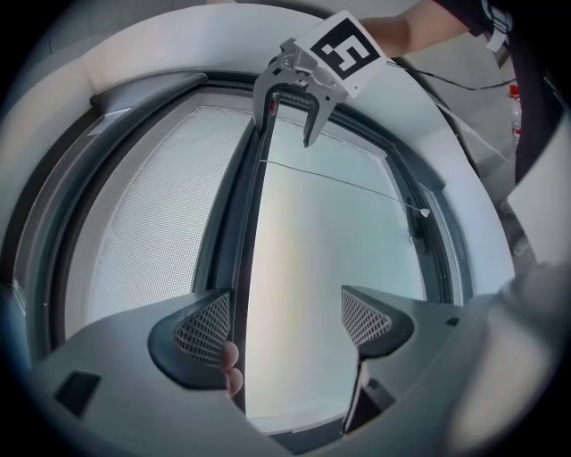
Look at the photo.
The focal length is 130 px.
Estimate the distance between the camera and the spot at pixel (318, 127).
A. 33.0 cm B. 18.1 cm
B. 18.1 cm
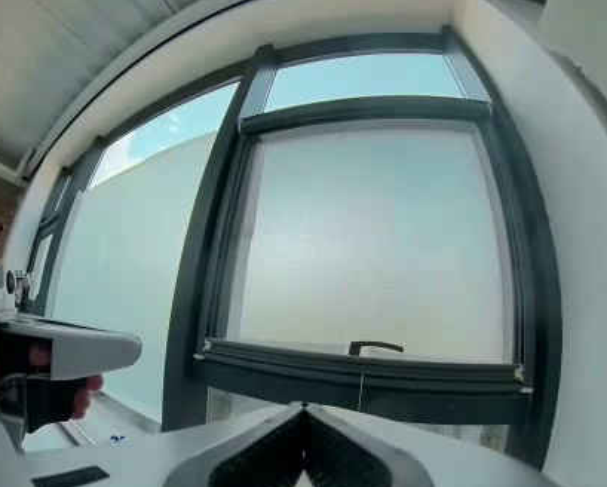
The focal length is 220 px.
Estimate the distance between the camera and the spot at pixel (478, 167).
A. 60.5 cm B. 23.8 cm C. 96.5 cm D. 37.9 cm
A. 60.5 cm
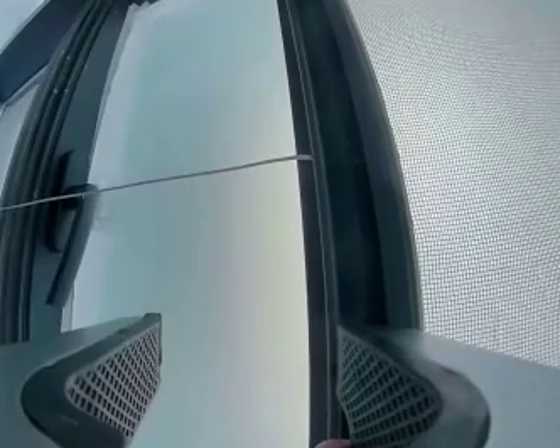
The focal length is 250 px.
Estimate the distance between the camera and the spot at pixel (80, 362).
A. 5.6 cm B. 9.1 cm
A. 5.6 cm
